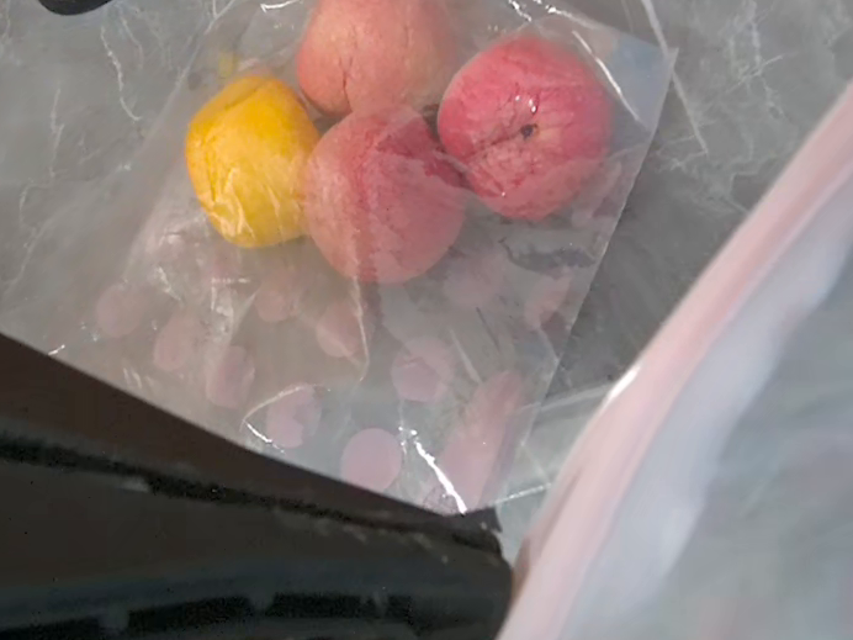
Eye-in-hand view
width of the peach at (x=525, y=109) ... 2.3 in.
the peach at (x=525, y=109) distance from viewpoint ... 11.4 in.
